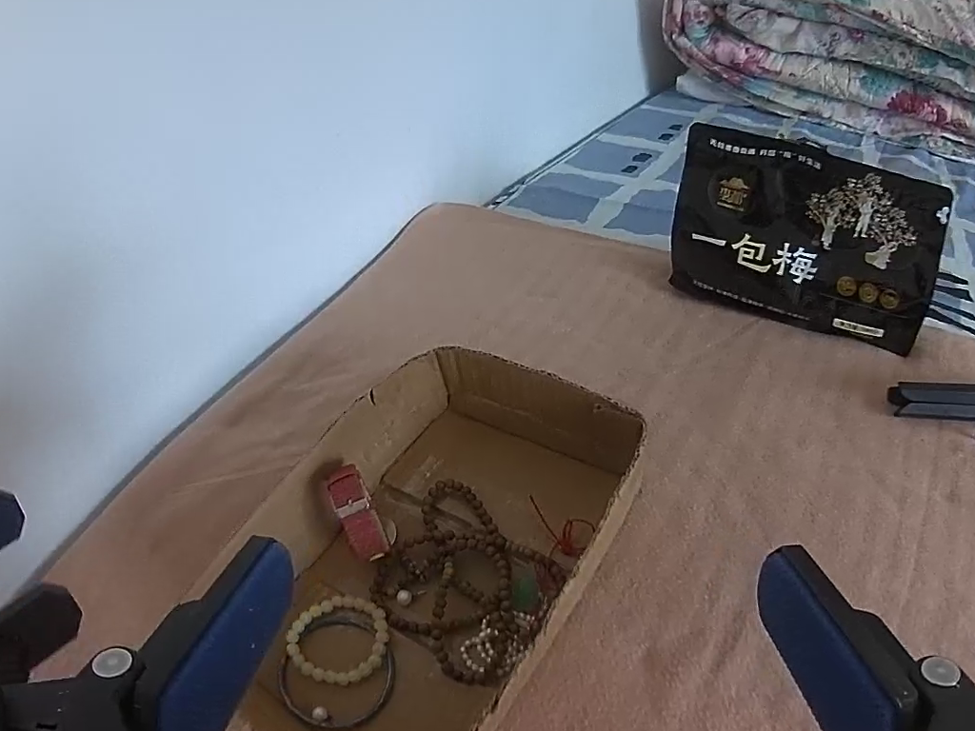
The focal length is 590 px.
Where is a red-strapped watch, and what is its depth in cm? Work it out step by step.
Location: (348, 492)
Edges: (337, 470), (377, 558)
Span in pixels = sqrt((377 - 337)^2 + (558 - 470)^2) = 97 px
Actual span: about 5.6 cm
Depth = focal length * actual span / span in pixels = 590 * 5.6 / 97 = 34.1 cm
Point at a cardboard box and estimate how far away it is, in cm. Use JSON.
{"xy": [502, 427], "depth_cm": 41.3}
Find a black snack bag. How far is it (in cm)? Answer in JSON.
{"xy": [798, 234], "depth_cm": 44.0}
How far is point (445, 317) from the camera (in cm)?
52.5
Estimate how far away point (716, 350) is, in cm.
46.1
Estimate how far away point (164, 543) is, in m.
0.363
